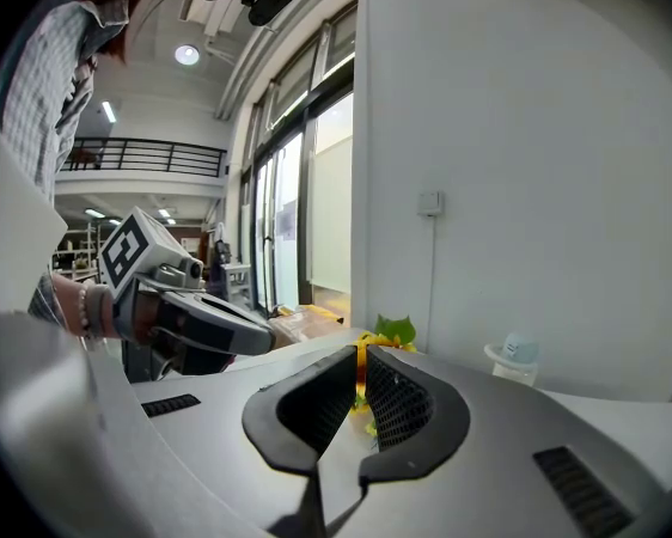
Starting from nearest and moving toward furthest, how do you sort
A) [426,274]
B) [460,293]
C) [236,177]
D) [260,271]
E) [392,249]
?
1. [460,293]
2. [426,274]
3. [392,249]
4. [260,271]
5. [236,177]

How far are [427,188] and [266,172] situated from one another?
9.222 ft

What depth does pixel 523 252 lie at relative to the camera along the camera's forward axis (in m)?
0.351

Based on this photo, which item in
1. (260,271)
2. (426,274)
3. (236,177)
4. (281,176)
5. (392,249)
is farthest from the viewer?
(236,177)

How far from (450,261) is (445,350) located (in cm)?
32.4

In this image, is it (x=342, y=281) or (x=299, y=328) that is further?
(x=342, y=281)

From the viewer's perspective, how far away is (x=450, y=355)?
535 mm

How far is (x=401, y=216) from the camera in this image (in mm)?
649

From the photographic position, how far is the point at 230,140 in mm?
3231

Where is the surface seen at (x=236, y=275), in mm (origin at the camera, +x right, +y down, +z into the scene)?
(-1736, 125, 3005)

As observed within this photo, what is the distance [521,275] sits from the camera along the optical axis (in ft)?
1.174

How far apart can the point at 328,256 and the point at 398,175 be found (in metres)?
0.993

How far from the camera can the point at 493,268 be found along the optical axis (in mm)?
422

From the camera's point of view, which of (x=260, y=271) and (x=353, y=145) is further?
(x=260, y=271)

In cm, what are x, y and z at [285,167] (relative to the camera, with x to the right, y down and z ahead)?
(-69.5, -131.4, 217.2)

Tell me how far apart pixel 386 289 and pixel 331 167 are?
122.4cm

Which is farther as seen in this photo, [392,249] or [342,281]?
[342,281]

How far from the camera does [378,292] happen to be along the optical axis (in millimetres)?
761

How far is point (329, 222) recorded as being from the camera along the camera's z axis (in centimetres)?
150.0

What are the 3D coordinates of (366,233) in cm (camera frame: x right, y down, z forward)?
(13.1, -15.4, 76.8)

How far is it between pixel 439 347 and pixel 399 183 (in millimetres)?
642

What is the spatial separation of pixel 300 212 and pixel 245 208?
7.252ft

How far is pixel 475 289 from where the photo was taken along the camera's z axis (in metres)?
0.468
